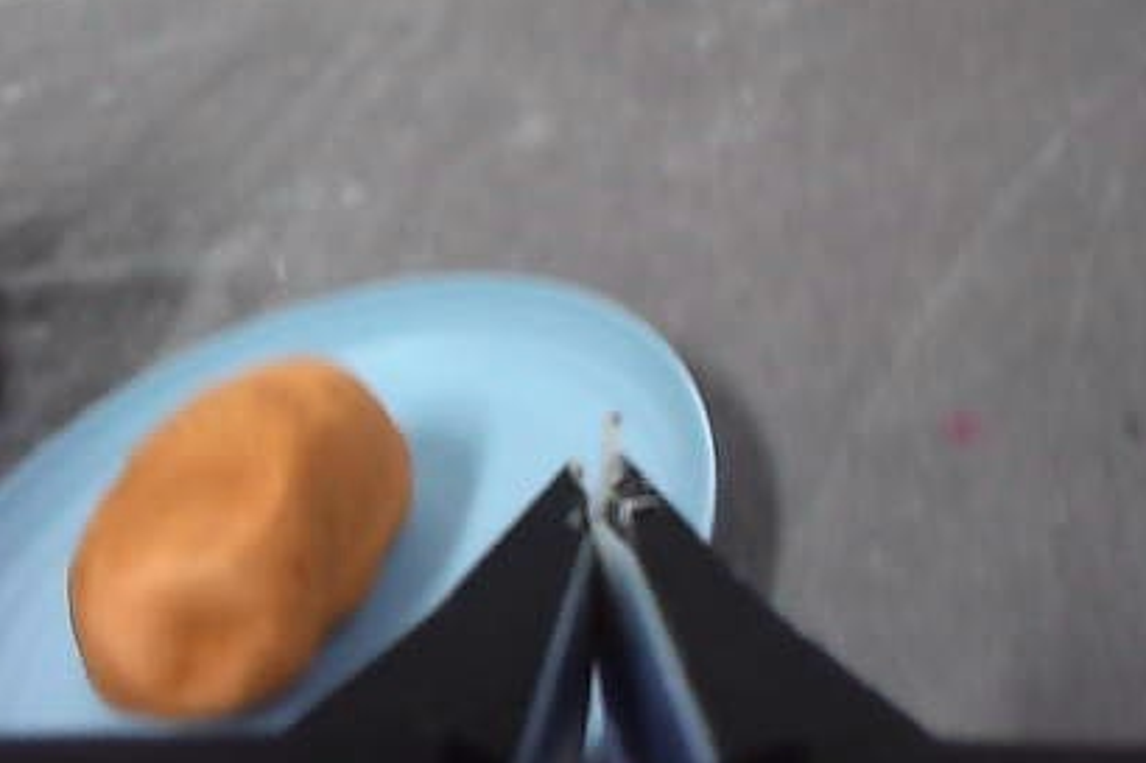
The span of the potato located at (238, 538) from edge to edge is 59 mm.
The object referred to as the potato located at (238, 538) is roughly 84 mm long.
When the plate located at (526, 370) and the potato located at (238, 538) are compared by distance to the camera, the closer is the potato.
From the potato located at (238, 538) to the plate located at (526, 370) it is 113 mm.
